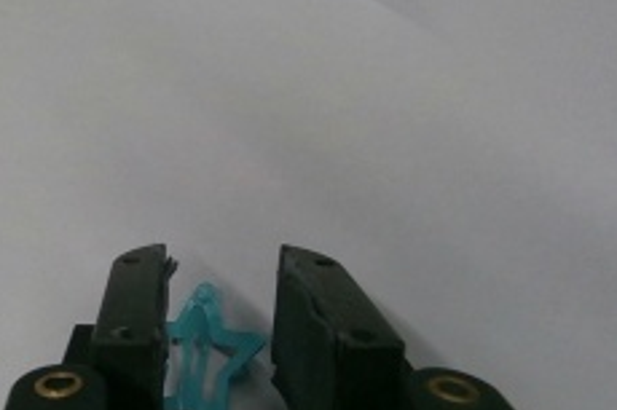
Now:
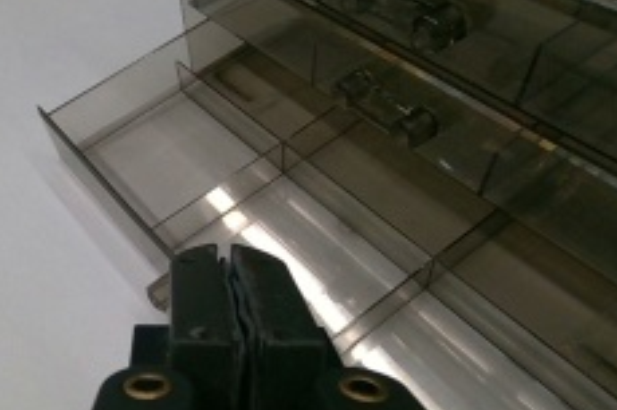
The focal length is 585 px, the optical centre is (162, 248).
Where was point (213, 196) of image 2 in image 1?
out of view
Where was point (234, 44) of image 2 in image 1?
out of view
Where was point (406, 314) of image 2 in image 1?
out of view
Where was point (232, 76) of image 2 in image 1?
out of view
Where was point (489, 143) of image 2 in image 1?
out of view
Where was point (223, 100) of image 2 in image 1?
out of view
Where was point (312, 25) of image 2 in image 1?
out of view
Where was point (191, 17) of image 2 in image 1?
out of view
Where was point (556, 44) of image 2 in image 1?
out of view
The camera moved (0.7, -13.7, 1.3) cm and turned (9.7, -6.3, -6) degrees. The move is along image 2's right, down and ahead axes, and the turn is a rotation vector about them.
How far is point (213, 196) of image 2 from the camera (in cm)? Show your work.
In image 1: out of view, so can't triangulate
Depth ≈ 23.3 cm
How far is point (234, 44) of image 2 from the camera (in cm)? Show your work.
In image 1: out of view, so can't triangulate
Depth ≈ 27.6 cm
